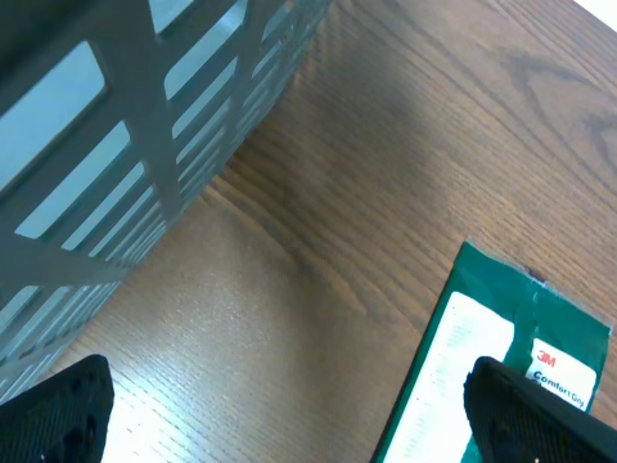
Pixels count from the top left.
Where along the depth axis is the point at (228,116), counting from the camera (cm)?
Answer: From where the picture was taken, the point at (228,116) is about 14.4 cm away.
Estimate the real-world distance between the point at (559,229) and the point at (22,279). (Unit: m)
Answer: The straight-line distance between the point at (559,229) and the point at (22,279) is 0.370 m.
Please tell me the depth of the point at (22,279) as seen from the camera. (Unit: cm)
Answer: The point at (22,279) sits 7.9 cm from the camera.
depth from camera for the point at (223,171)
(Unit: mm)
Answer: The depth of the point at (223,171) is 293 mm.
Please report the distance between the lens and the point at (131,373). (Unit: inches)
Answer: From where the picture was taken, the point at (131,373) is about 10.1 in away.
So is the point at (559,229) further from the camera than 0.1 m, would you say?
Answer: yes
